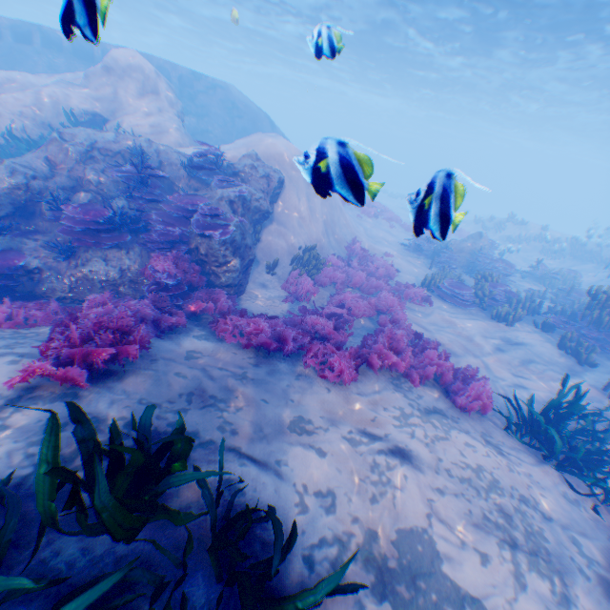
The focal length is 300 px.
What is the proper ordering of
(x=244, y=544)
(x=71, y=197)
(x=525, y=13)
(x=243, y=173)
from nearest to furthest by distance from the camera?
(x=244, y=544), (x=71, y=197), (x=243, y=173), (x=525, y=13)

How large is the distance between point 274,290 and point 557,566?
317 inches

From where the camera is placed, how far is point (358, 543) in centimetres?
322

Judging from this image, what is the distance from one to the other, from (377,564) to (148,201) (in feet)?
28.8

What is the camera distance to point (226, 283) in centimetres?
773

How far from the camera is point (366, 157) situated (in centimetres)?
234

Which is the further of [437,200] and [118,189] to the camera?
[118,189]

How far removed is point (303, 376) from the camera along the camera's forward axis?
5.42 metres

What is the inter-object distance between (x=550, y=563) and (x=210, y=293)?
721cm

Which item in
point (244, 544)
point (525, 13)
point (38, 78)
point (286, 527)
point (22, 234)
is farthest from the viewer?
point (525, 13)

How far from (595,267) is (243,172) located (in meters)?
24.0

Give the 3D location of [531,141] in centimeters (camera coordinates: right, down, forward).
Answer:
(4010, -2896, 5403)

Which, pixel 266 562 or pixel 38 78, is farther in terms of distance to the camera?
pixel 38 78

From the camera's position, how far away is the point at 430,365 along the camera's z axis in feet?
21.7

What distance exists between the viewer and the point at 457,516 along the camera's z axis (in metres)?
3.85

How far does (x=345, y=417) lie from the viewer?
4.75 meters

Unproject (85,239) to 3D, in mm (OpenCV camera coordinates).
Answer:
(-4631, -1376, 6430)

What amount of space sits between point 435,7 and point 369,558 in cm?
2614

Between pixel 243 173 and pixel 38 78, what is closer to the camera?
pixel 243 173

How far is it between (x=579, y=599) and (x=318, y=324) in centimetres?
539

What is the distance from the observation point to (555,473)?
18.0 feet

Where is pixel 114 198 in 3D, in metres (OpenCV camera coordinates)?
(-5.06, -2.83, 8.12)

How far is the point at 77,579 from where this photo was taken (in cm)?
222
